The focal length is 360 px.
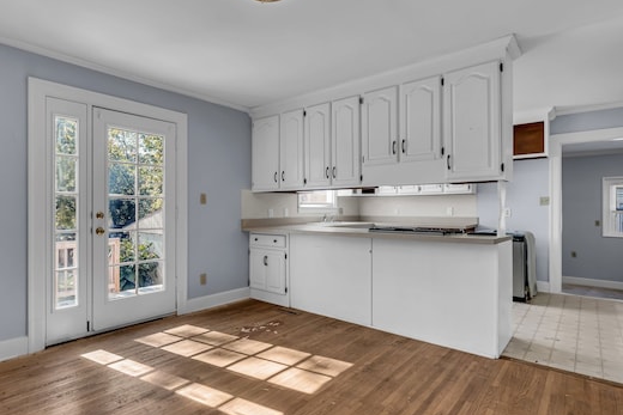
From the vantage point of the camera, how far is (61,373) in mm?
2492

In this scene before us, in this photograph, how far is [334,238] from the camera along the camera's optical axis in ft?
12.3

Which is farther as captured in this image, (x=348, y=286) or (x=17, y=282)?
(x=348, y=286)

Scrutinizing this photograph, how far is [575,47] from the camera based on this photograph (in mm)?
2948

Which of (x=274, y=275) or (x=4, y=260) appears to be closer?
(x=4, y=260)

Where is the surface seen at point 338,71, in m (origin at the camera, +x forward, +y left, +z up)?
(3.43, -0.25, 1.28)

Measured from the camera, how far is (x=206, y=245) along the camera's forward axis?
4.15m

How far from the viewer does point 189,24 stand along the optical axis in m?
2.53

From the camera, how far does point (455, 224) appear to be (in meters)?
5.28

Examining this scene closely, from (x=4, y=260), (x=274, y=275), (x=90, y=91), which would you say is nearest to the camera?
(x=4, y=260)

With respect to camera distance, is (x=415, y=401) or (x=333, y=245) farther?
(x=333, y=245)

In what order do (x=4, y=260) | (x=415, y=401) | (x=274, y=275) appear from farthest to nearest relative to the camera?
1. (x=274, y=275)
2. (x=4, y=260)
3. (x=415, y=401)

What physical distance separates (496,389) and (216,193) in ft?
10.8

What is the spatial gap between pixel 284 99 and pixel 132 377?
3183 millimetres

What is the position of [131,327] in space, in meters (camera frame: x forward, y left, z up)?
(3.47, 1.73, -1.15)

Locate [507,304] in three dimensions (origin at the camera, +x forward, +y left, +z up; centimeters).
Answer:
(304, -162, -81)

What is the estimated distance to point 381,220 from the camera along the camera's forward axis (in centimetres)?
604

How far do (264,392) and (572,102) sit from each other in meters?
4.83

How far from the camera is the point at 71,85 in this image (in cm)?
309

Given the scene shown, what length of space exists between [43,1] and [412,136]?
284 cm

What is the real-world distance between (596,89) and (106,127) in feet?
16.7

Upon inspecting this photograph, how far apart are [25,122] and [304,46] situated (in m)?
2.28

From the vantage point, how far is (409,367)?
2.61m
